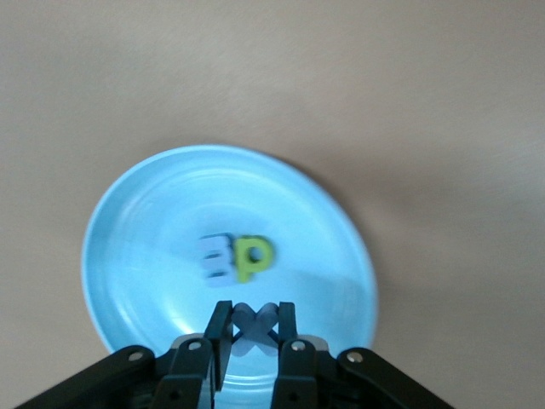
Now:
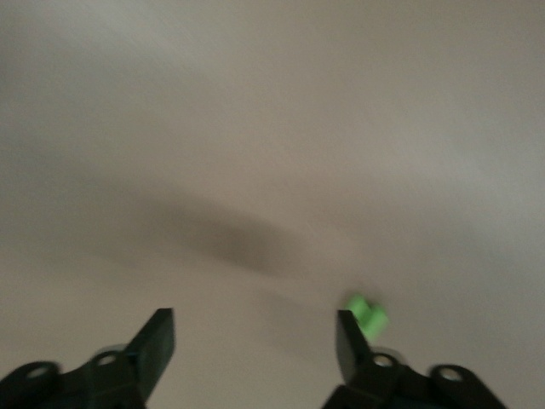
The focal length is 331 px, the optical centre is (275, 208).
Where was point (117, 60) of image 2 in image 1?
[510, 351]
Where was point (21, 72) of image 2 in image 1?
[416, 357]
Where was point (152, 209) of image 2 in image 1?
out of view
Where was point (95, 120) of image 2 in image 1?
[480, 394]
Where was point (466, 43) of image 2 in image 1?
out of view
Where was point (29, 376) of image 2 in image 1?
on the gripper
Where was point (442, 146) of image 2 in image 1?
out of view
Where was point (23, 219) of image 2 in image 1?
out of view
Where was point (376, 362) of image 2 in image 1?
on the gripper
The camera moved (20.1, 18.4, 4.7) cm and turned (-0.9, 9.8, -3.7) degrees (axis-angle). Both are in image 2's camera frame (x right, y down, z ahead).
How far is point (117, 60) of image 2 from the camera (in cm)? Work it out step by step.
In image 1: (510, 351)
Lens distortion: small
Without the rotation = (510, 351) rotated by (0.9, -9.8, 3.7) degrees = (424, 343)
Disparity in x = 424 - 117 = 307 px
Pixels from centre = 424 - 275 = 149 px
Depth = (focal length × move right - pixels from centre × move ahead) / disparity = (331 × 20.1 - 149 × 4.7) / 307 = (6653.1 - 700.3) / 307 = 5952.8 / 307 = 19.4 cm
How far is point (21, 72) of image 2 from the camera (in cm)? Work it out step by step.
In image 1: (416, 357)
Lens distortion: small
Without the rotation = (416, 357) rotated by (0.9, -9.8, 3.7) degrees = (343, 350)
Disparity in x = 343 - 21 = 322 px
Pixels from centre = 343 - 275 = 68 px
Depth = (focal length × move right - pixels from centre × move ahead) / disparity = (331 × 20.1 - 68 × 4.7) / 322 = (6653.1 - 319.6) / 322 = 6333.5 / 322 = 19.7 cm
